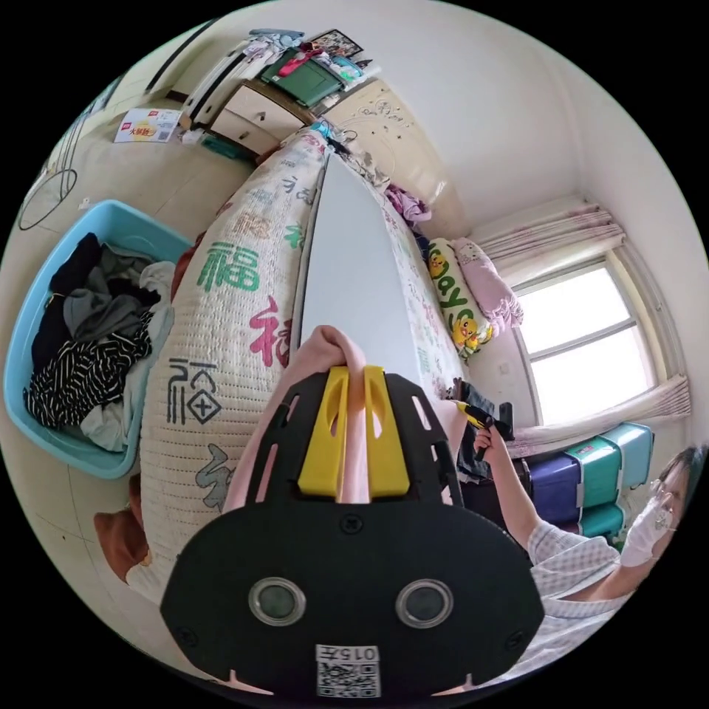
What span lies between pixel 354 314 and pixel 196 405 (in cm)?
33.9

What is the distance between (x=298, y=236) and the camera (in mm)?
406

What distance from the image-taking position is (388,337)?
1.768ft

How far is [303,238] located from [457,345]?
4.793 feet

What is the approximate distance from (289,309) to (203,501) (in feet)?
0.982

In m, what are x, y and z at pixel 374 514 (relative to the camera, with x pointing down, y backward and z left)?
(0.042, -0.048, -0.005)

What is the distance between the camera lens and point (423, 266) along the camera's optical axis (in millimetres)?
1499

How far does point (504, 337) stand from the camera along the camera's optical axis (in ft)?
5.523

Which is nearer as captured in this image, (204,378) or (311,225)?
(204,378)

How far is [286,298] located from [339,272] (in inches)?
6.75

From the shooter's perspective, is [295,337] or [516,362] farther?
[516,362]

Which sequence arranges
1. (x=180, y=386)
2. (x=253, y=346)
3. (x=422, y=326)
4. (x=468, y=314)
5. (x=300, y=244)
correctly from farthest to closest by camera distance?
(x=468, y=314) → (x=422, y=326) → (x=300, y=244) → (x=253, y=346) → (x=180, y=386)

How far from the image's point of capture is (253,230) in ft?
1.036

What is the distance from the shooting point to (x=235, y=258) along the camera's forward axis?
27.3cm

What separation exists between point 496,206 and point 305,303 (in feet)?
9.037

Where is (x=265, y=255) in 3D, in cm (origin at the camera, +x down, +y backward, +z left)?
(-19.1, -32.3, 16.3)

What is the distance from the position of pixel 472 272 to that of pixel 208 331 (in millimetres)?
1708

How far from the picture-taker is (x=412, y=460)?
0.225ft

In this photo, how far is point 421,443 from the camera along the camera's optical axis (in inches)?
2.93

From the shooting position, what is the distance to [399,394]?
3.89 inches

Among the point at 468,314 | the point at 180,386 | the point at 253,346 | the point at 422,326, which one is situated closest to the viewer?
the point at 180,386

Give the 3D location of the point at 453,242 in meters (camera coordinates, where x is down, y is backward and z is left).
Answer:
(-1.082, -1.584, -0.878)
